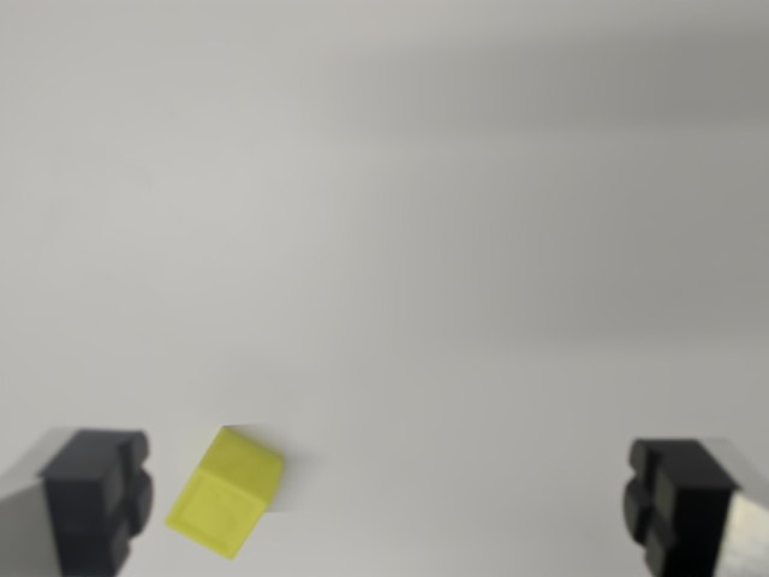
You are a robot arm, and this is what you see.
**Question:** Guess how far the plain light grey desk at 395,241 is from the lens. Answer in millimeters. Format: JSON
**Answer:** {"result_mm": 417}

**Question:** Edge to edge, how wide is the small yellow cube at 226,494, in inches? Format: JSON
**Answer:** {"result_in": 2.2}

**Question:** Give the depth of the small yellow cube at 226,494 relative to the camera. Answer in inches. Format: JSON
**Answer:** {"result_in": 16.2}

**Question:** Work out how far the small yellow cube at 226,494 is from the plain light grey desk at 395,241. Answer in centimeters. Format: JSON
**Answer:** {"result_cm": 20.6}

